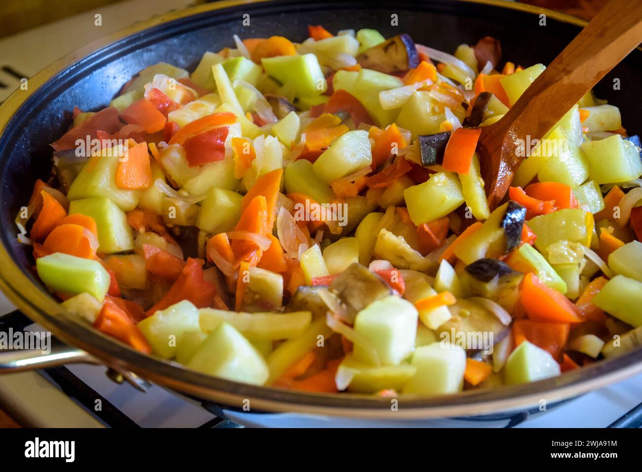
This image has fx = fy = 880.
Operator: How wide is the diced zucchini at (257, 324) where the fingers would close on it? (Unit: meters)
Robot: ~0.010 metres
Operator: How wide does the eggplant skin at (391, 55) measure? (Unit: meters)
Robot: ~0.019 metres
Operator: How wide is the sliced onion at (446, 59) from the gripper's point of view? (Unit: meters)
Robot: ~0.006 metres
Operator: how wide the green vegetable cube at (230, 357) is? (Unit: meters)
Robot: ~0.019 metres
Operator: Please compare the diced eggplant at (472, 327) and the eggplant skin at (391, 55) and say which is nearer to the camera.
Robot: The diced eggplant
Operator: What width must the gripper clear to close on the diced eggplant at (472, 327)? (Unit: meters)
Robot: ~0.021 metres
